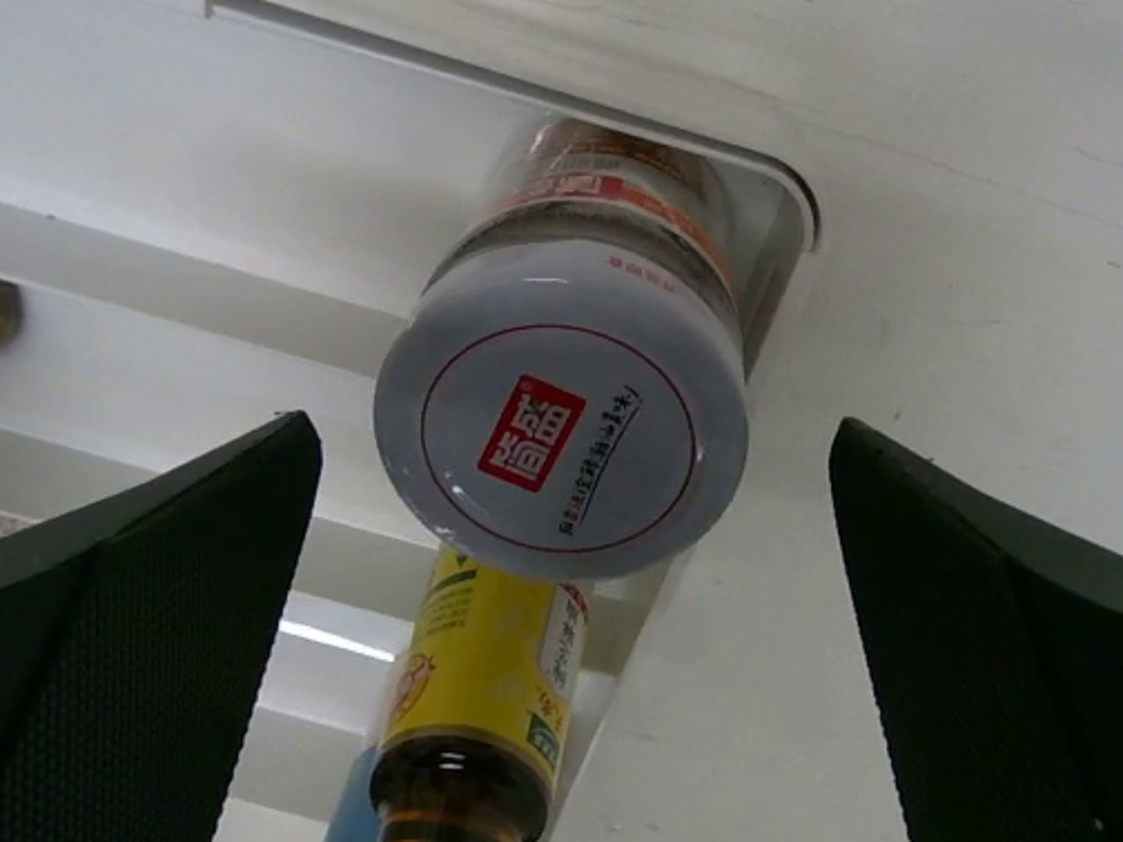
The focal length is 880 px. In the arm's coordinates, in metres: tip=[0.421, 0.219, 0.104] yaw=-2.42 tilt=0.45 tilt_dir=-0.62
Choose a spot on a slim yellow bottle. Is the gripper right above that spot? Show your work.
Slim yellow bottle: pixel (471, 745)
Spot straight below the gripper: (571, 433)
Error right in the image ≈ -0.019 m
Error up in the image ≈ -0.065 m
Image right, in the arm's axes = (cos(yaw), sin(yaw)) = (cos(-2.42), sin(-2.42)) = (-0.751, -0.661)
Image up, in the arm's axes = (-sin(yaw), cos(yaw)) = (0.661, -0.751)
Move = error right · image right + error up · image up = -0.019 · (-0.751, -0.661) + (-0.065) · (0.661, -0.751) = (-0.029, 0.061) m
Goal = tip + move = (0.421, 0.219) + (-0.029, 0.061) = (0.392, 0.280) m
Distance to move = √((-0.029)² + 0.061²) = 0.068 m
Lined up (within 0.02 m)? 0.068 ≥ 0.02, so no
